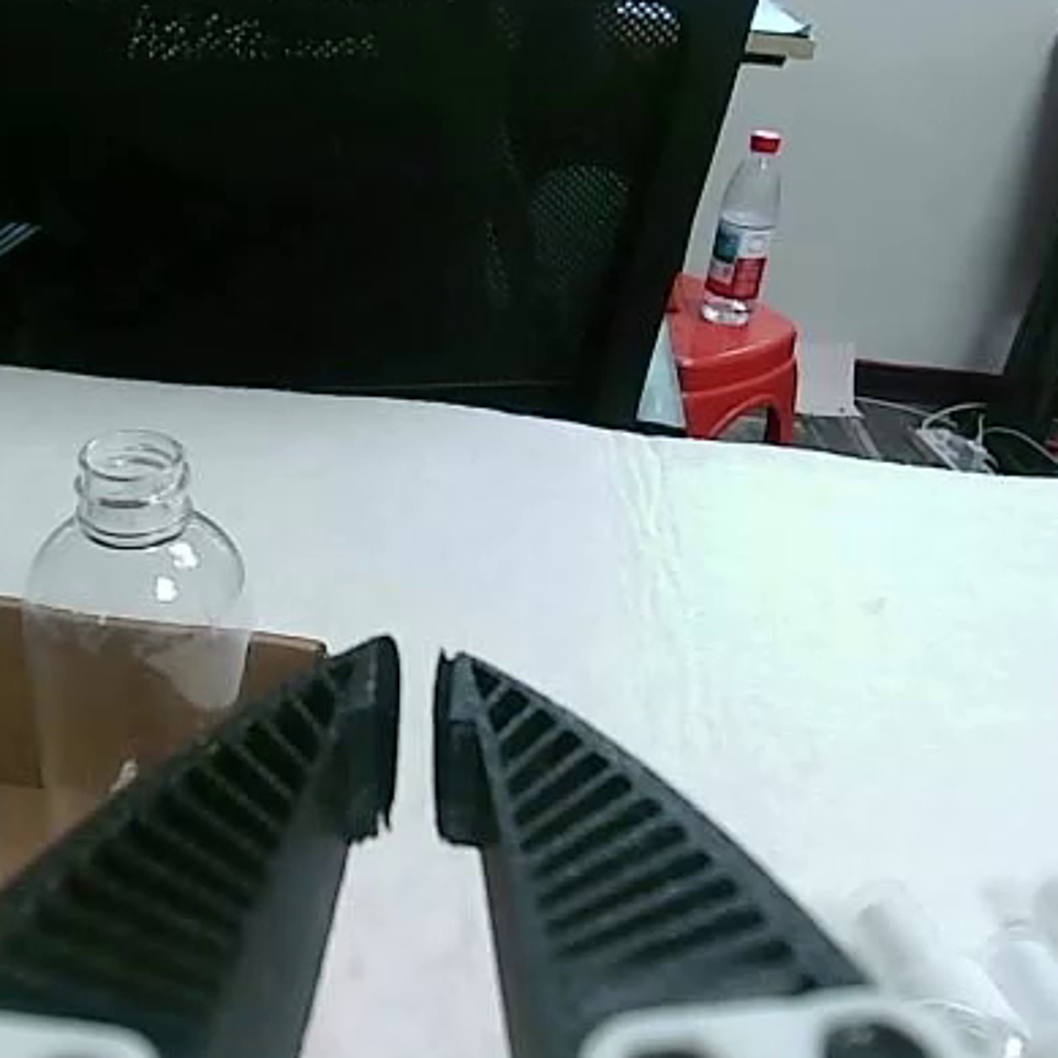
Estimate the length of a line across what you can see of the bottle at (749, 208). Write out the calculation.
True size ≈ 21.4 cm
Opposite edges: (725, 322), (767, 130)
Size in pixels = sqrt((767 - 725)^2 + (322 - 130)^2) = 197 px
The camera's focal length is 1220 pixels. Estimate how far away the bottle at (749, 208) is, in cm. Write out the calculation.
Distance = focal length * true size / size in pixels = 1220 * 21.4 / 197 = 132.5 cm
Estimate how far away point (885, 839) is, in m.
0.303
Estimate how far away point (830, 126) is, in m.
2.002
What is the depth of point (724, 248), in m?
1.389
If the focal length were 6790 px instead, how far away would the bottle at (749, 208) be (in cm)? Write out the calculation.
Distance = focal length * true size / size in pixels = 6790 * 21.4 / 197 = 737.6 cm
